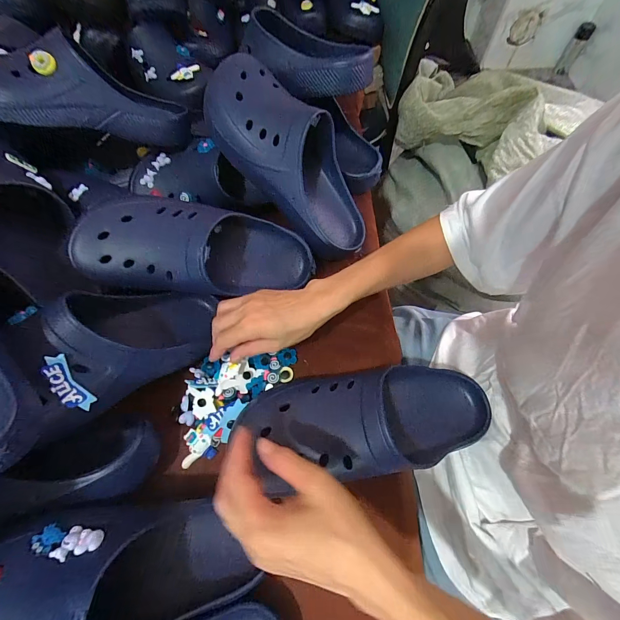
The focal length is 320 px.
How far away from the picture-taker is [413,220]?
0.769 meters

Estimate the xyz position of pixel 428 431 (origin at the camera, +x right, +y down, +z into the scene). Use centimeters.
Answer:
(13.4, 13.7, 36.2)

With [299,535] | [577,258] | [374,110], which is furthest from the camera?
[374,110]

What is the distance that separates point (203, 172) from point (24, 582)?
46.2 centimetres

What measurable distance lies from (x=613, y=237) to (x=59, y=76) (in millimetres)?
589

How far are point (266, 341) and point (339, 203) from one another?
0.248 metres

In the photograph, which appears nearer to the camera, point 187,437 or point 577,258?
point 577,258

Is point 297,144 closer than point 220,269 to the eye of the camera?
Yes

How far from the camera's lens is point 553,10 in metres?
1.474

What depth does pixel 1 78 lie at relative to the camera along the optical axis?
372mm

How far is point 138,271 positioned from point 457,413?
402mm

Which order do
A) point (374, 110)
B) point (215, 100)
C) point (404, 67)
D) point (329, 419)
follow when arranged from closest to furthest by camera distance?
point (329, 419) → point (215, 100) → point (404, 67) → point (374, 110)

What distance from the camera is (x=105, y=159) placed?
52.1 centimetres

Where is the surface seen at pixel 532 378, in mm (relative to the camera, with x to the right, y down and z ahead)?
(201, 61, 289)

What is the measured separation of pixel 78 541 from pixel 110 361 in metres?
0.150

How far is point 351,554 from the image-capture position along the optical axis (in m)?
0.201

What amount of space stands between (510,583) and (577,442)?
240 millimetres

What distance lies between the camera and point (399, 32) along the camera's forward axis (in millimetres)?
820

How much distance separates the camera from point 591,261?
0.244 metres

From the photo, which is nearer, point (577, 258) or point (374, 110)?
point (577, 258)

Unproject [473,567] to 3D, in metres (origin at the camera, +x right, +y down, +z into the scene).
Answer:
(0.195, 0.308, 0.382)

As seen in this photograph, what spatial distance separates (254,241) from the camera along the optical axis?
439 millimetres

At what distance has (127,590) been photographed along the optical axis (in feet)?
0.900
